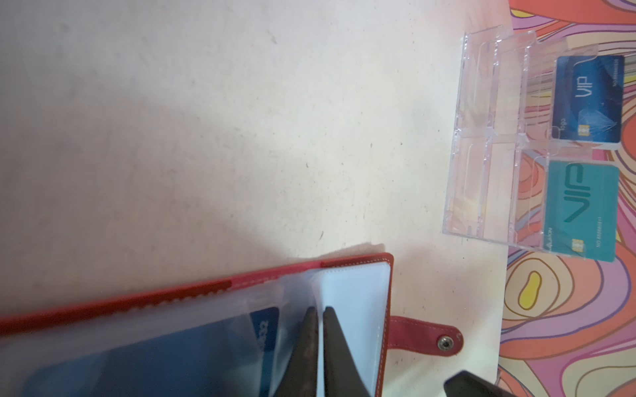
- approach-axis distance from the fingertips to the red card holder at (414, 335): 30 mm.
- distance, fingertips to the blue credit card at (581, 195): 289 mm.
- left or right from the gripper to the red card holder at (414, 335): Right.
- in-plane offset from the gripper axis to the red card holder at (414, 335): Right: 63 mm, then down: 57 mm.
